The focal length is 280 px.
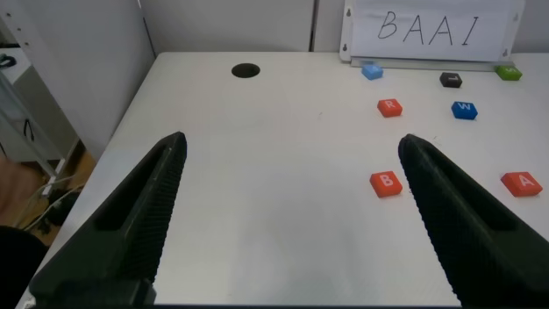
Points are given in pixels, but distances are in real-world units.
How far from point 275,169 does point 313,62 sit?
31.4 cm

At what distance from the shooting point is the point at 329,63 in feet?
1.996

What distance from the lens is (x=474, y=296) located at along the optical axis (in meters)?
0.078

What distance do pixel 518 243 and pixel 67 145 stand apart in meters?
1.603

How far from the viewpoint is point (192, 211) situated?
0.351 meters

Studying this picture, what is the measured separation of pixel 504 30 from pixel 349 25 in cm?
31.0

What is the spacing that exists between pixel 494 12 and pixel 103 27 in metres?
0.719

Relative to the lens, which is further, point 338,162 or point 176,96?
point 176,96

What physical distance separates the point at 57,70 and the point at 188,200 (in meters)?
0.223

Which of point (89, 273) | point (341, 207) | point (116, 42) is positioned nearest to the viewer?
point (89, 273)

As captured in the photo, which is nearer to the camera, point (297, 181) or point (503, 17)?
point (297, 181)

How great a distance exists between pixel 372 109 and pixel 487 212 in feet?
1.458

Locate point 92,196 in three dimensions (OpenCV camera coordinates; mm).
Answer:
(-239, 55, 364)

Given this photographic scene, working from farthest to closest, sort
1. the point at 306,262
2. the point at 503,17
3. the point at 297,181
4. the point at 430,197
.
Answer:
the point at 503,17
the point at 297,181
the point at 306,262
the point at 430,197

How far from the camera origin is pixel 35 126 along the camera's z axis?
43.97 inches

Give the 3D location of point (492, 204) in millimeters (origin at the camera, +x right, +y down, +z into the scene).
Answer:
(64, 14, 83)

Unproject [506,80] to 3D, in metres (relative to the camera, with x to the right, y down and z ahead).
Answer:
(0.464, -0.148, 0.570)

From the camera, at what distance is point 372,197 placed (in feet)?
1.220

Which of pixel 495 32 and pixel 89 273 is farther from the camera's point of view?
pixel 495 32

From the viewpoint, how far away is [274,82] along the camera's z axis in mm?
557

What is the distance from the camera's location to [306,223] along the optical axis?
34.3 cm

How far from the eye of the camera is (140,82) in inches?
22.79

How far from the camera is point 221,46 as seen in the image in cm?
64.7
